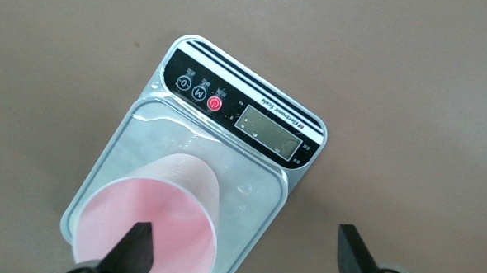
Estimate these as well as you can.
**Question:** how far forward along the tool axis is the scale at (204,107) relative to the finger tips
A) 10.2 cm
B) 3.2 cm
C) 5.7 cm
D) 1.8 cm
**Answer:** A)

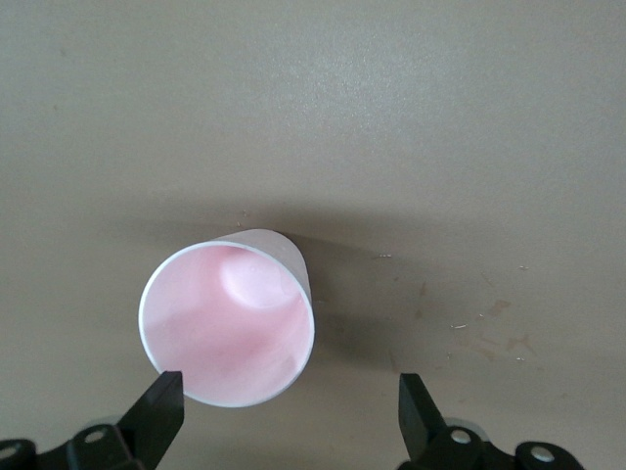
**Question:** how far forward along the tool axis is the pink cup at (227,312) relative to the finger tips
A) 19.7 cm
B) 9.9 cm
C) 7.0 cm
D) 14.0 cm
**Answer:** C)

